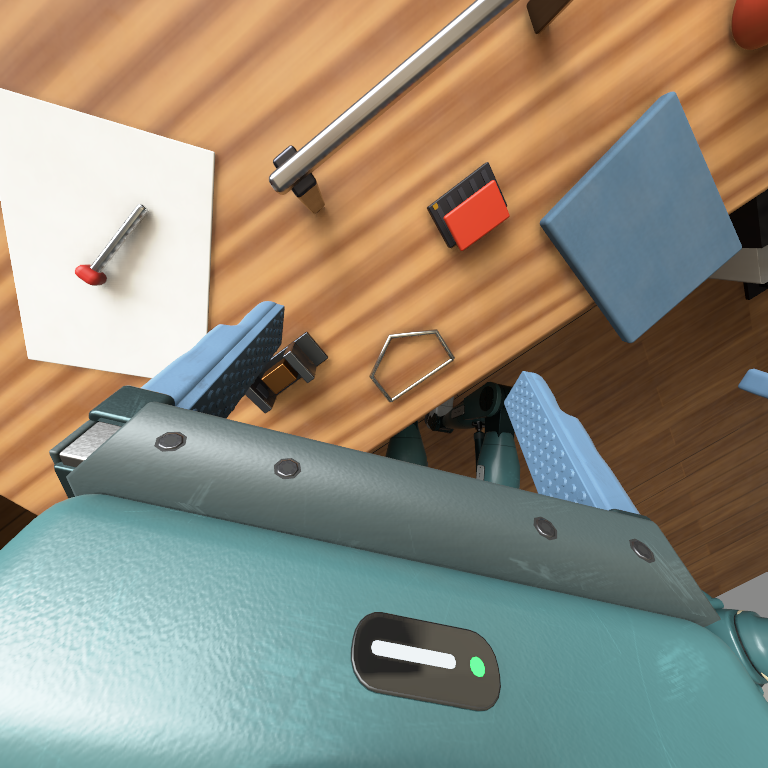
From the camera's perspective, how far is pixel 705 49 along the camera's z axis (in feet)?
1.30

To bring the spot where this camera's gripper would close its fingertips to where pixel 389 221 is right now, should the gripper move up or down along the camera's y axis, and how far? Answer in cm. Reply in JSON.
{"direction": "up", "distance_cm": 20.1}

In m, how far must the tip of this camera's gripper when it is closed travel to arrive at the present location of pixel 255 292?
0.36

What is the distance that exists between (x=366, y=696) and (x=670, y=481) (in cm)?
243.2

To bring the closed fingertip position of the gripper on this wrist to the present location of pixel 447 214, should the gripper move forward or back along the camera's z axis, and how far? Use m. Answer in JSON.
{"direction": "forward", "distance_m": 0.259}

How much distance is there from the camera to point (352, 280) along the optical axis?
45.1cm

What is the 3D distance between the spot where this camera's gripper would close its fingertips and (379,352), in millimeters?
349

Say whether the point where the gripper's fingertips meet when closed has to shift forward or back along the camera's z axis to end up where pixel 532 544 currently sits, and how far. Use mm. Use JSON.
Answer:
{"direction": "back", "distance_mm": 93}

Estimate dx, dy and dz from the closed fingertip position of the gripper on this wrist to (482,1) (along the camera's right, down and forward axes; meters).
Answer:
(0.055, -0.233, 0.057)

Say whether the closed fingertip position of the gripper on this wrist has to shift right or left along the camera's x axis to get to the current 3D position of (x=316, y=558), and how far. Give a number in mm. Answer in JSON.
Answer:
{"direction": "left", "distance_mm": 18}

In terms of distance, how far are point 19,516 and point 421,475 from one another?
6.855ft

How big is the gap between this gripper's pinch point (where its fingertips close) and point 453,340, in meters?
0.37

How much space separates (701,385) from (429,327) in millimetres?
1802

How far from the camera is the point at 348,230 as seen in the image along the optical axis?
425 millimetres

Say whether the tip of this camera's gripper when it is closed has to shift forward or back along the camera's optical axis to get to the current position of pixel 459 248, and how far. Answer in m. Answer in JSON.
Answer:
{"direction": "forward", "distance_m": 0.280}

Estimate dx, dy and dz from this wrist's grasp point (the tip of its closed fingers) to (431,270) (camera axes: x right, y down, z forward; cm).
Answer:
(5.9, -14.8, 30.8)

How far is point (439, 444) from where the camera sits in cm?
149.9

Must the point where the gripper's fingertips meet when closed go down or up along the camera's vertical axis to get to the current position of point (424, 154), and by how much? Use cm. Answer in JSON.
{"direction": "up", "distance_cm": 27.1}

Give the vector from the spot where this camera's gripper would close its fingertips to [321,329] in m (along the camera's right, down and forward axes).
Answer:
(-0.099, -0.067, 0.321)

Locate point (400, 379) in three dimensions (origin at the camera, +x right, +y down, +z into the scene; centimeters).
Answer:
(2.6, -0.7, 52.2)
